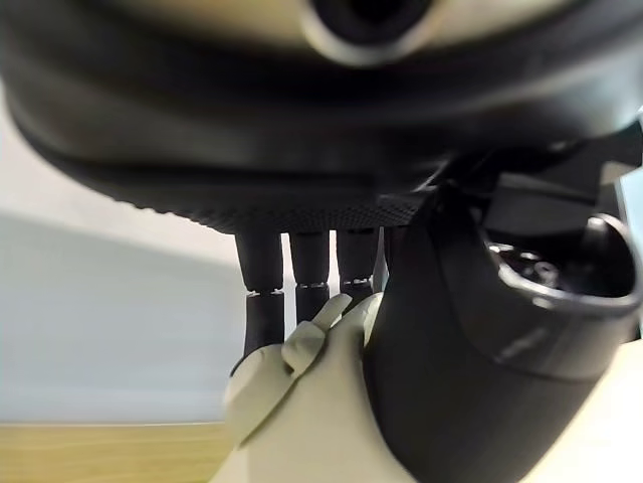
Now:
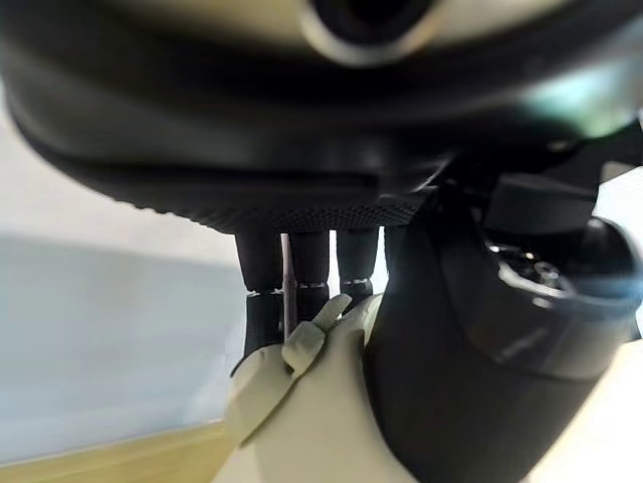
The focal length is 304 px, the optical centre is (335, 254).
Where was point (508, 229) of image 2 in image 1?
on the gripper
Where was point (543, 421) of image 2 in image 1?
on the gripper
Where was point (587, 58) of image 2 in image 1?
on the gripper
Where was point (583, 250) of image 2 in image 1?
on the gripper
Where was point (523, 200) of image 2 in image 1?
on the gripper
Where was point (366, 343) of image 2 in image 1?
on the gripper
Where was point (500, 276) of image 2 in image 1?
on the gripper
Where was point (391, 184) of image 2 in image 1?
on the gripper
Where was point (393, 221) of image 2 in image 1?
on the gripper
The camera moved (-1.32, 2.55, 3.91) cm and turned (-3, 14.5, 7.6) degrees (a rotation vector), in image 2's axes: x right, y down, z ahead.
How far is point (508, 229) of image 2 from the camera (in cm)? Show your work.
Match in image 1: it moves with the camera, so can't triangulate
Depth ≈ 6.0 cm
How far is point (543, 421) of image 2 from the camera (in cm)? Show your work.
Match in image 1: it moves with the camera, so can't triangulate
Depth ≈ 6.1 cm
